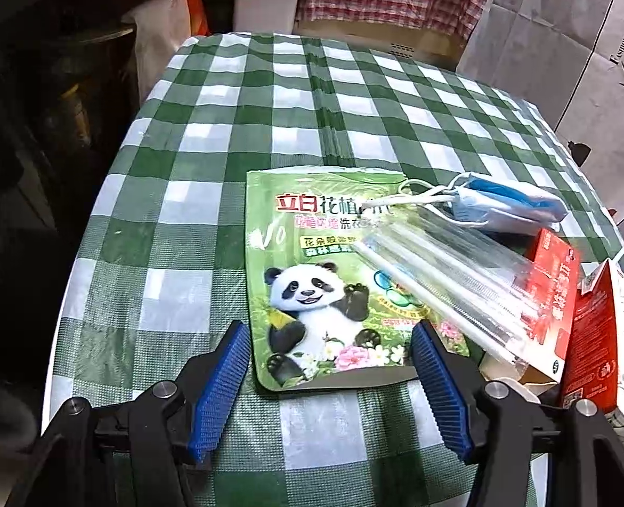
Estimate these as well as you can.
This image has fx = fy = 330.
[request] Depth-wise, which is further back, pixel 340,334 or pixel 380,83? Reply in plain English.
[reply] pixel 380,83
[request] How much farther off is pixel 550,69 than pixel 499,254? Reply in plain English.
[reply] 40.1 centimeters behind.
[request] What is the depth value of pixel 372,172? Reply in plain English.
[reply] I'd say 19.6 centimeters.
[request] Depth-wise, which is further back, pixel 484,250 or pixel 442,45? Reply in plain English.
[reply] It's pixel 442,45.
